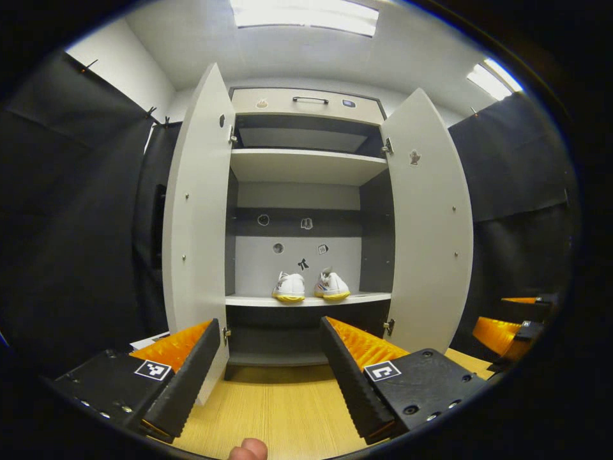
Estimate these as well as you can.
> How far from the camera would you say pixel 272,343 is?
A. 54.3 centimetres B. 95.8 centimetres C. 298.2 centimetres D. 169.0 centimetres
A
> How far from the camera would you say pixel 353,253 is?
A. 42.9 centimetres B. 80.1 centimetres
B
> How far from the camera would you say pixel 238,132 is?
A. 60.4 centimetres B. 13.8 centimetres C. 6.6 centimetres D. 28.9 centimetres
A
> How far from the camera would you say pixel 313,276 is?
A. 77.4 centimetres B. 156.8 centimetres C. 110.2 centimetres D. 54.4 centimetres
A
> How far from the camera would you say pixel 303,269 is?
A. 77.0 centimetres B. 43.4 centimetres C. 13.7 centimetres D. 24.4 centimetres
A
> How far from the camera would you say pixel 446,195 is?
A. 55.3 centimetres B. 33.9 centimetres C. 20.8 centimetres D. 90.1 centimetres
B
